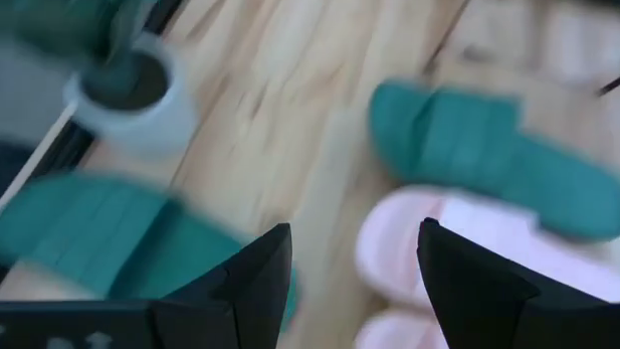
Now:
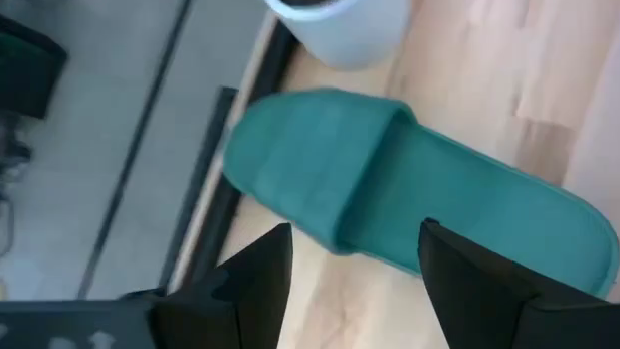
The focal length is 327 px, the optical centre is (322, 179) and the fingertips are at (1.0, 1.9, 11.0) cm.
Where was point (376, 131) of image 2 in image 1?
[152, 215]
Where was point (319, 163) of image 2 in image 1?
[100, 236]
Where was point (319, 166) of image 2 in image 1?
[100, 238]
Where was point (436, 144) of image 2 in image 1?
[199, 227]
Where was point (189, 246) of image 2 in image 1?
out of view
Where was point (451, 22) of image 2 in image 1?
[225, 137]
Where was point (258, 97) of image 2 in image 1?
[47, 173]
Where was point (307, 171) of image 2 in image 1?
[90, 241]
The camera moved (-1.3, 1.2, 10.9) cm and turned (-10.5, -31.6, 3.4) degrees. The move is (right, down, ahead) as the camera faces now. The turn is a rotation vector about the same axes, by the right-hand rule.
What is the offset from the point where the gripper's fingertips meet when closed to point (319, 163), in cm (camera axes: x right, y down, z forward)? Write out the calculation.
Match in image 1: (100, 236)
Lens distortion: small, but the shift is too small to rely on once the turn is undone
Depth: about 20.2 cm
Right of the camera = (x - centre x) * depth / focal length = (319 - 322) * 20.2 / 327 = -0.2 cm
Down from the camera = (y - centre y) * depth / focal length = (163 - 179) * 20.2 / 327 = -1.0 cm
From the fingertips = (right, down, depth) - fingertips = (-0.2, -1.0, 20.2) - (1.0, 1.9, 11.0) = (-1.2, -2.9, 9.2) cm
Between the fingers? no
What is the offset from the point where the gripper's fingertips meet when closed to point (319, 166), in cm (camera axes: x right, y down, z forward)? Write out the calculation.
Match in image 1: (100, 238)
Lens distortion: small, but the shift is too small to rely on once the turn is undone
Depth: about 20.1 cm
Right of the camera = (x - centre x) * depth / focal length = (319 - 322) * 20.1 / 327 = -0.2 cm
Down from the camera = (y - centre y) * depth / focal length = (166 - 179) * 20.1 / 327 = -0.8 cm
From the fingertips = (right, down, depth) - fingertips = (-0.2, -0.8, 20.1) - (1.0, 1.9, 11.0) = (-1.2, -2.7, 9.1) cm
Between the fingers? no
